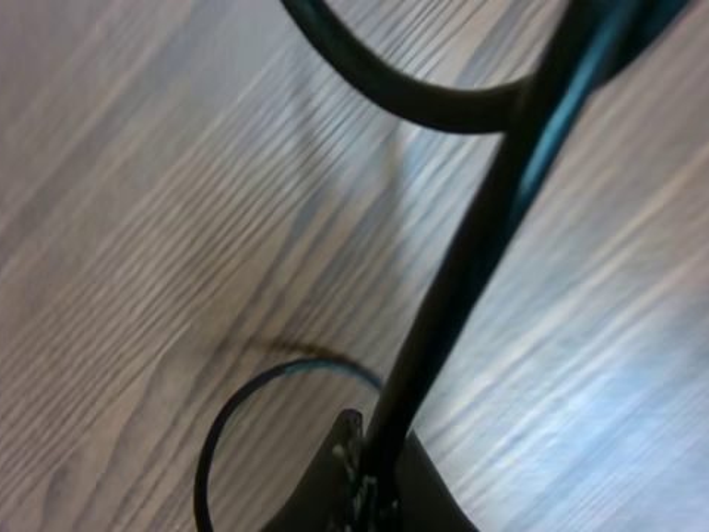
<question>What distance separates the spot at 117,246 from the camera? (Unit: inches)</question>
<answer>approximately 9.1in</answer>
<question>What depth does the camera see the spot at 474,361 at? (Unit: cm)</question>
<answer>approximately 23.7cm</answer>
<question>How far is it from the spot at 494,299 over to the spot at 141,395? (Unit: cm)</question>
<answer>approximately 18.0cm</answer>
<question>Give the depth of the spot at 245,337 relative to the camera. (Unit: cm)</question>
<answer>approximately 23.7cm</answer>
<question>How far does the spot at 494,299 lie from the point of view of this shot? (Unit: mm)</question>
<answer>approximately 232mm</answer>
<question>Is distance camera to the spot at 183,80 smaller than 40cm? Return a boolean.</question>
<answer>true</answer>
